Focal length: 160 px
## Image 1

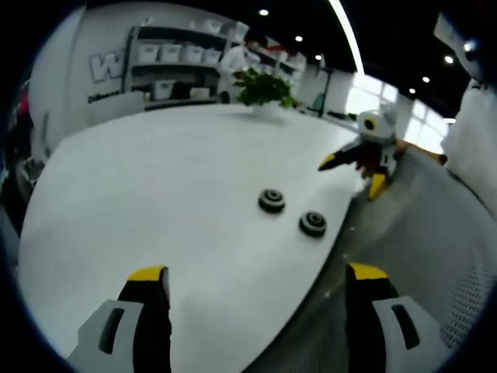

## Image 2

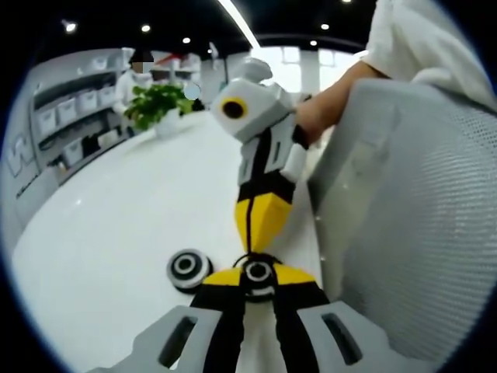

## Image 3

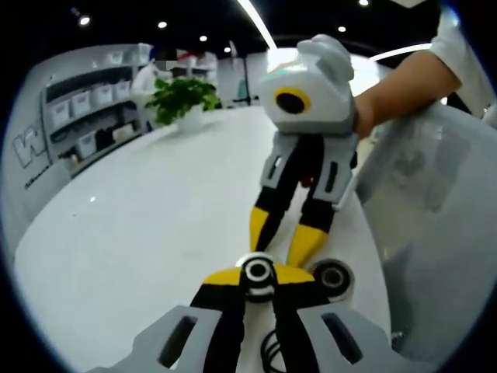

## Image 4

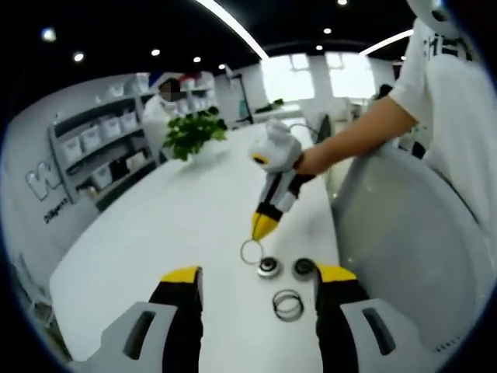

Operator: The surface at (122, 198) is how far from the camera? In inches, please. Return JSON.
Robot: {"answer_in": 32.0}
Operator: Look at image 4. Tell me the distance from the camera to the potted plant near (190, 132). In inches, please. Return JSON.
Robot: {"answer_in": 30.1}
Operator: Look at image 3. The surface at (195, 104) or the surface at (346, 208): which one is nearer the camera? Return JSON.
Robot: {"answer": "surface at (346, 208)"}
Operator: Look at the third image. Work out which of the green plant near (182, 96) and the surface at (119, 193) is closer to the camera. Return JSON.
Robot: {"answer": "surface at (119, 193)"}
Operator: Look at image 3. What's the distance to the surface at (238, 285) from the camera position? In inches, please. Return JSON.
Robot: {"answer_in": 3.3}
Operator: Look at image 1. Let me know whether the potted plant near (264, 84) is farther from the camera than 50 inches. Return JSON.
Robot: {"answer": false}
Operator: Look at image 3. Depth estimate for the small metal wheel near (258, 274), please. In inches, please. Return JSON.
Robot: {"answer_in": 4.8}
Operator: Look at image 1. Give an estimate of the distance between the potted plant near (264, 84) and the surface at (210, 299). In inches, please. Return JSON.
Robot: {"answer_in": 35.9}
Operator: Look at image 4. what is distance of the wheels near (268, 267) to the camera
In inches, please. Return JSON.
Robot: {"answer_in": 10.1}
